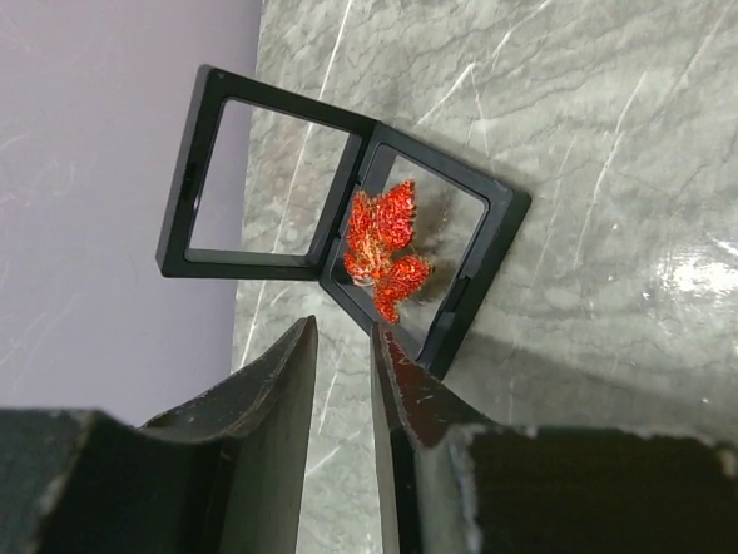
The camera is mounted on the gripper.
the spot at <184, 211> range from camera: 16 cm
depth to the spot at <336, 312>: 21 cm
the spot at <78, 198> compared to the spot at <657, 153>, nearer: the spot at <657, 153>
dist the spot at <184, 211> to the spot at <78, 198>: 14 cm
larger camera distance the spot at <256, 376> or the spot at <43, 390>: the spot at <43, 390>
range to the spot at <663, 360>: 11 cm
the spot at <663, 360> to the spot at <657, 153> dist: 5 cm
